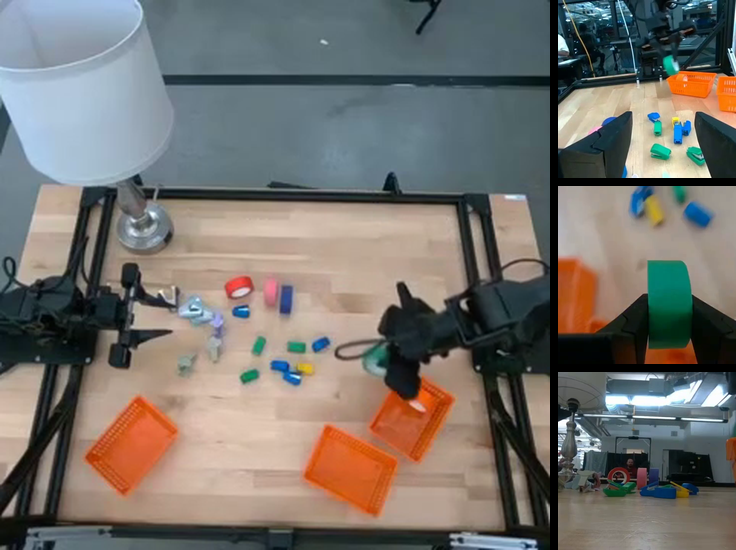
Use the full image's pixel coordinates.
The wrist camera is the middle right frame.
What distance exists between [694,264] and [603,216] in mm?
177

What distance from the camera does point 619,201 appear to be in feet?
0.909

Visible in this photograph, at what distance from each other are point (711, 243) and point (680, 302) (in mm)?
168

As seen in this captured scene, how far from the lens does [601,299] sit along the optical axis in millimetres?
266

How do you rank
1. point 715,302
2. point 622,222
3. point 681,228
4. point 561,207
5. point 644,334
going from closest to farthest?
point 644,334 → point 715,302 → point 681,228 → point 622,222 → point 561,207

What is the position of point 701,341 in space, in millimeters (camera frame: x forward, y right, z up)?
(77, 27, -33)

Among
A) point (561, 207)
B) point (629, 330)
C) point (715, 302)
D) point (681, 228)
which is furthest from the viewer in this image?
point (561, 207)

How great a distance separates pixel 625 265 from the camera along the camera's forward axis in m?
0.259

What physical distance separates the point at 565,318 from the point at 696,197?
29.1 cm

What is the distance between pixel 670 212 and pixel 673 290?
0.193 metres

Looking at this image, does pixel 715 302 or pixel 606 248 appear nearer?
pixel 715 302

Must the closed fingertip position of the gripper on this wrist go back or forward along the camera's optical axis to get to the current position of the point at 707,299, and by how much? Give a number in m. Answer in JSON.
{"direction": "forward", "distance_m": 0.109}

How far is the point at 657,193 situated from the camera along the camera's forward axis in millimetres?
258

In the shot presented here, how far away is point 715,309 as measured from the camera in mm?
79

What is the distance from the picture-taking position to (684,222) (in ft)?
0.783

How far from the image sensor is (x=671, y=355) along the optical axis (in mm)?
195

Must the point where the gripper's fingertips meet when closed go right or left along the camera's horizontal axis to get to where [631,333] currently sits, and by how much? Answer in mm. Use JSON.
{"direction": "left", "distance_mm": 21}

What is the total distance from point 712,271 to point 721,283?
20 mm

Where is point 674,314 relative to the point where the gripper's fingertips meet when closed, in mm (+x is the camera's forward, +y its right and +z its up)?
(-25, -1, -2)

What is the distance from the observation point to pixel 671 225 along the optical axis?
24.4 cm

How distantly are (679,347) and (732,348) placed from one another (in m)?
0.047

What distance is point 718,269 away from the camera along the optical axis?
0.712 feet

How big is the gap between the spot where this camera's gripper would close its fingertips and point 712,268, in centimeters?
13.7

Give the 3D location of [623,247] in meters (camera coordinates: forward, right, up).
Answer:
(0.264, -0.039, 0.045)

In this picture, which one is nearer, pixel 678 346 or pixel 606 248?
pixel 678 346

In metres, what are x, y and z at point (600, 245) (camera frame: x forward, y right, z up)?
(0.278, -0.079, 0.050)
